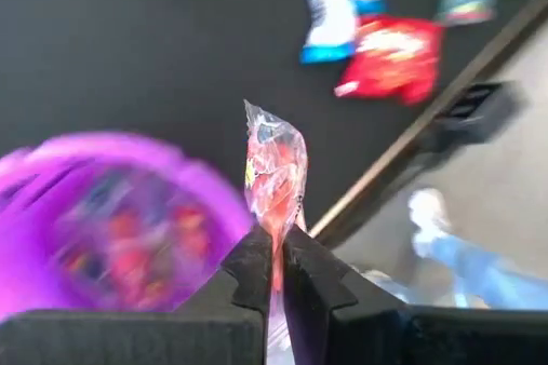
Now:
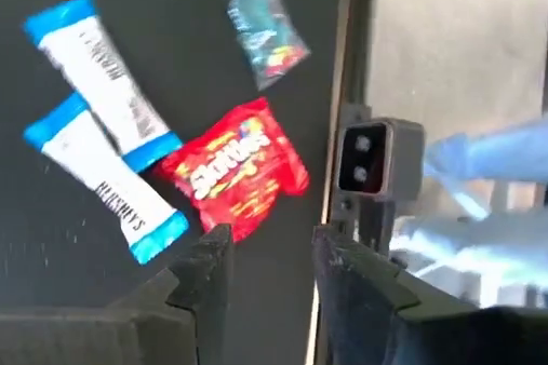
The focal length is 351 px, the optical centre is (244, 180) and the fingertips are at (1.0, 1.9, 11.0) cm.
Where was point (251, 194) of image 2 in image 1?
[391, 71]
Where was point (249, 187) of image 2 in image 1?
[393, 66]
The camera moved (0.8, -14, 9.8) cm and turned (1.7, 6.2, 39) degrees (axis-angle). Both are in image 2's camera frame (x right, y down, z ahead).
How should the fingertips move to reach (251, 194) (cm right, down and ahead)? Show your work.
Match in image 1: (391, 71)
Lens distortion: small
Corrected for the turn = (391, 71) rotated by (-1.7, -6.2, -39) degrees = (257, 31)
Disparity in y = 31 − 194 = -163 px
Pixels from centre = 31 − 180 = -149 px
Depth = (focal length × move down − pixels from centre × move ahead) / disparity = (351 × (-14) − (-149) × 9.8) / (-163) = (-4914 − (-1460.2)) / (-163) = -3453.8 / (-163) = 21.2 cm
Right of the camera = (x − centre x) × depth / focal length = (251 − 244) × 21.2 / 351 = 0.4 cm
Down from the camera = (y − centre y) × depth / focal length = (194 − 180) × 21.2 / 351 = 0.8 cm
From the fingertips = (right, down, depth) − fingertips = (0.4, 0.8, 21.2) − (1.0, 1.9, 11.0) = (-0.6, -1.1, 10.2) cm
Between the fingers? no
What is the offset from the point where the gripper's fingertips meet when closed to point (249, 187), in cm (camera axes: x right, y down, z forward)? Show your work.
Match in image 1: (393, 66)
Lens distortion: small
Corrected for the turn = (393, 66) rotated by (-1.7, -6.2, -39) degrees = (255, 26)
Disparity in y = 26 − 187 = -161 px
Pixels from centre = 26 − 180 = -154 px
Depth = (focal length × move down − pixels from centre × move ahead) / disparity = (351 × (-14) − (-154) × 9.8) / (-161) = (-4914 − (-1509.2)) / (-161) = -3404.8 / (-161) = 21.1 cm
Right of the camera = (x − centre x) × depth / focal length = (249 − 244) × 21.1 / 351 = 0.3 cm
Down from the camera = (y − centre y) × depth / focal length = (187 − 180) × 21.1 / 351 = 0.4 cm
From the fingertips = (right, down, depth) − fingertips = (0.3, 0.4, 21.1) − (1.0, 1.9, 11.0) = (-0.7, -1.5, 10.1) cm
Between the fingers? no
